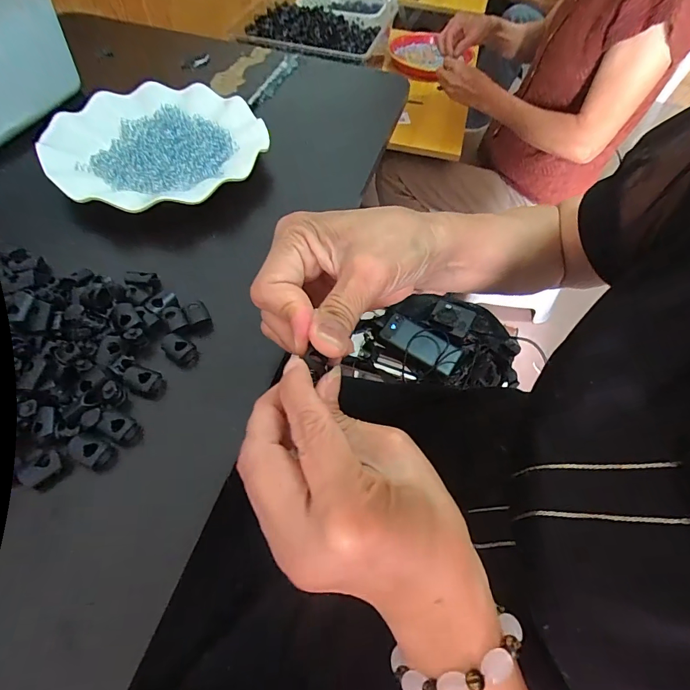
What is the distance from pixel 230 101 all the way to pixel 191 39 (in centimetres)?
18.4

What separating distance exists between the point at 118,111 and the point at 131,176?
0.314 ft

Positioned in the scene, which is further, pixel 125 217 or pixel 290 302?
pixel 125 217

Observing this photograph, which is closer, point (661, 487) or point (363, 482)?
point (363, 482)

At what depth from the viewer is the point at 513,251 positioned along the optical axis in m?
0.313

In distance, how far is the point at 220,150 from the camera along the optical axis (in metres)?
0.372

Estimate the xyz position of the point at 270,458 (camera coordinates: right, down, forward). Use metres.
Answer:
(-0.030, 0.046, 0.165)

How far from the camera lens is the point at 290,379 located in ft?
0.596

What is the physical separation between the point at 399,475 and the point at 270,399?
0.219 feet

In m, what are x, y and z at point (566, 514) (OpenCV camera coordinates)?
(0.108, 0.082, 0.200)

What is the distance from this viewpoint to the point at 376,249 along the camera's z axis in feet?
0.679

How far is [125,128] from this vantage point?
38.6 centimetres

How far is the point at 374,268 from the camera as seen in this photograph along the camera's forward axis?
0.204 meters

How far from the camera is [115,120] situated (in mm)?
388

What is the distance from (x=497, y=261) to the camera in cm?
30.5

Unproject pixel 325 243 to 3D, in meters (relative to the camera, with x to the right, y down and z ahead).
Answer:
(-0.010, -0.054, 0.218)

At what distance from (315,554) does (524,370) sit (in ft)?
3.772

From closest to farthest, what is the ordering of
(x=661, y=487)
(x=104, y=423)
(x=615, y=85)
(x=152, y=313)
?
(x=661, y=487) < (x=104, y=423) < (x=152, y=313) < (x=615, y=85)

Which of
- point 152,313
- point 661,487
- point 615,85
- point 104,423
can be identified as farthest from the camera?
point 615,85

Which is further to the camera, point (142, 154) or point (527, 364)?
point (527, 364)

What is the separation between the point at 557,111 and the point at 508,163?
149 millimetres

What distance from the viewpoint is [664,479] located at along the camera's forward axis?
0.183 m

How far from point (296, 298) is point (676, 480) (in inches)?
7.53
